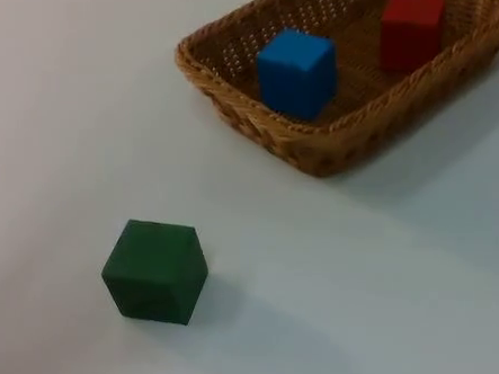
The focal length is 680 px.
Pushing the green cube seen at (156, 269) to the basket seen at (336, 2) moves it, in depth from the camera, farther
In the image, the basket seen at (336, 2) is, relative to the red cube seen at (411, 28), on the left.
In this photo, the way the red cube seen at (411, 28) must go, left or right, to reach the blue cube seen at (296, 64) is left.
Horizontal centring requires the green cube seen at (156, 269) to move toward the right.
In this shot, the vertical image direction of the green cube seen at (156, 269) with respect to the basket seen at (336, 2) is down.
